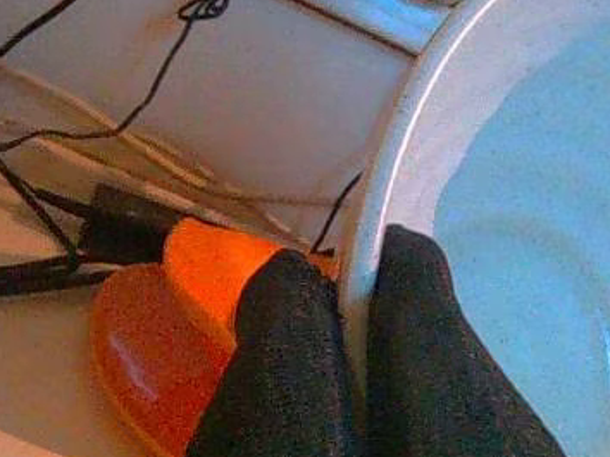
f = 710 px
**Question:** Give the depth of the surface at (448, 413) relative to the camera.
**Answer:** Its depth is about 6.6cm.

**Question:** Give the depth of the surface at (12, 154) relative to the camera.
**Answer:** Its depth is about 46.2cm.

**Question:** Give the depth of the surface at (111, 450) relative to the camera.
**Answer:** Its depth is about 28.6cm.

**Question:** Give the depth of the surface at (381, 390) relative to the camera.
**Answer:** Its depth is about 7.4cm.

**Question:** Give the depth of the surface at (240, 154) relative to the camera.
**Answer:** Its depth is about 49.1cm.

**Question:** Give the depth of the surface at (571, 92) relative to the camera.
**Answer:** Its depth is about 14.3cm.

